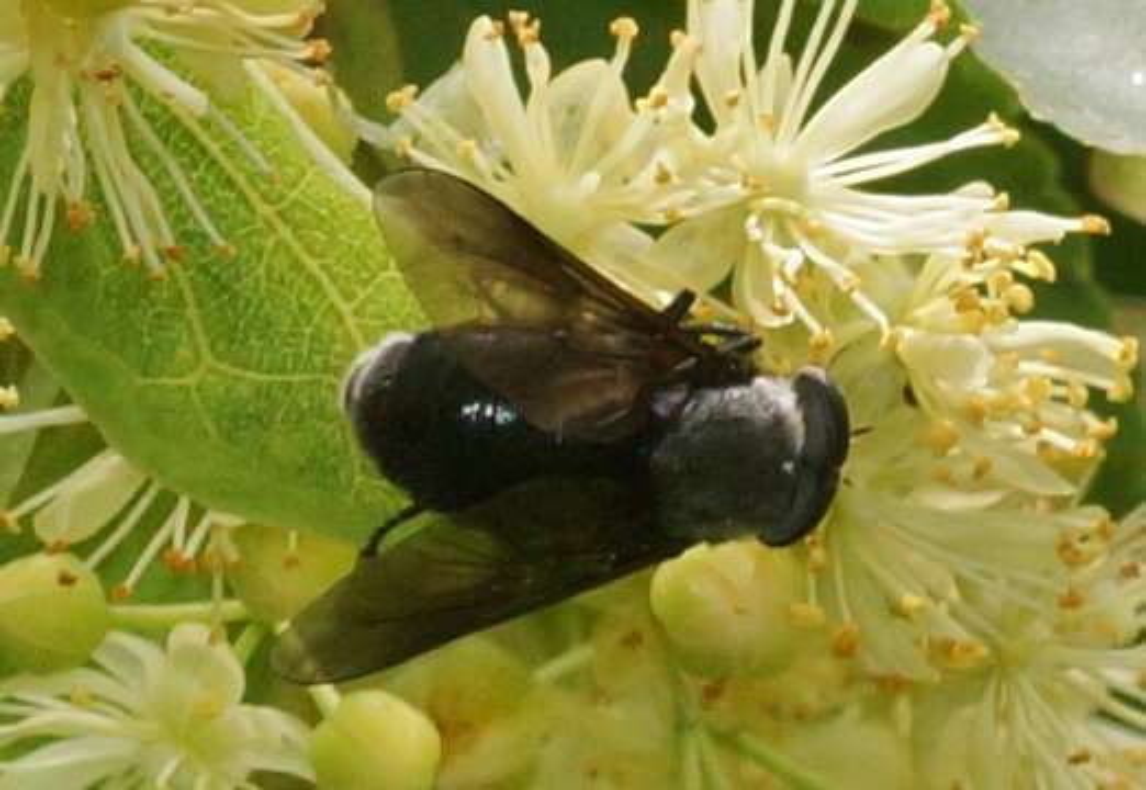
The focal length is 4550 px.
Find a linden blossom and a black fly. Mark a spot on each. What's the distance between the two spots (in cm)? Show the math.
Linden blossom: at (556, 139), depth ~ 13.5 cm
Black fly: at (547, 437), depth ~ 12.8 cm
Offset in the image plane ~ 0.9 cm
Depth offset = 13.5 - 12.8 = 0.7 cm
Straight-line distance = sqrt(offset in the image plane**2 + depth offset**2) = sqrt(0.9**2 + 0.7**2) = 1.1 cm
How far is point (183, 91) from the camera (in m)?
0.128
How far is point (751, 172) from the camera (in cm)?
13.6
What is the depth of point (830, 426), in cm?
12.9
